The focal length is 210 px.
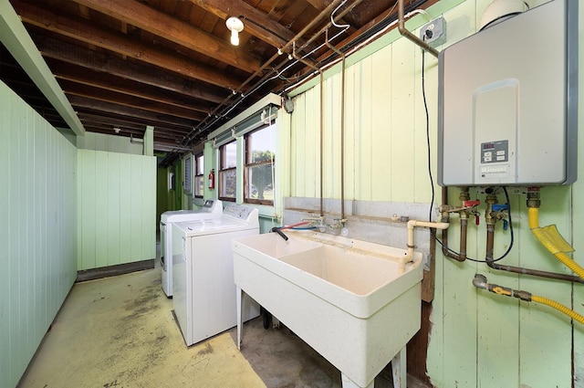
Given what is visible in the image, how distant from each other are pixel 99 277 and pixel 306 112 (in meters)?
3.79

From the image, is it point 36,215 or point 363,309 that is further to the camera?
point 36,215

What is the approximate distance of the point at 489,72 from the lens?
86 cm

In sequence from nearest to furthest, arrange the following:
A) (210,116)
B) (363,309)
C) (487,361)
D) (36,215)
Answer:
(363,309) < (487,361) < (36,215) < (210,116)

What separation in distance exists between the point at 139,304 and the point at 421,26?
3.62m

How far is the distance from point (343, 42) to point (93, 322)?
348 centimetres

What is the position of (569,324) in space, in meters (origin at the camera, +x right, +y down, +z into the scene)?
(1.16, 0.55, 0.86)

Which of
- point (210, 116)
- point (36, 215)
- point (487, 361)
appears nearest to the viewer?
point (487, 361)

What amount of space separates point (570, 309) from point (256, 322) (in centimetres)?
211

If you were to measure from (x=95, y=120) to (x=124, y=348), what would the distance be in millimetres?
3715

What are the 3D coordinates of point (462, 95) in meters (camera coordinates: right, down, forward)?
(0.77, -0.45, 0.94)

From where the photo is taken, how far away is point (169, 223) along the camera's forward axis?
2.41m

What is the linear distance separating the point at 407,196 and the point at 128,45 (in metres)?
2.57

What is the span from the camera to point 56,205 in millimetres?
2123

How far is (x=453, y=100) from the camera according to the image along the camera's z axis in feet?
3.16

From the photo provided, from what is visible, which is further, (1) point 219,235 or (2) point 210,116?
(2) point 210,116

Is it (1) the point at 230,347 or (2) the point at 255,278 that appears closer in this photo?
(2) the point at 255,278

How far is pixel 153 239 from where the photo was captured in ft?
11.5

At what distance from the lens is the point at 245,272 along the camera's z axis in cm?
153

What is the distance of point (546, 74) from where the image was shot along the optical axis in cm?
75

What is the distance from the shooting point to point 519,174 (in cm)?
79

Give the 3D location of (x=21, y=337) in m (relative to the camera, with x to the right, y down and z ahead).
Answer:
(-1.78, 0.94, 1.36)

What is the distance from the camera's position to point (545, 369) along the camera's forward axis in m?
0.90
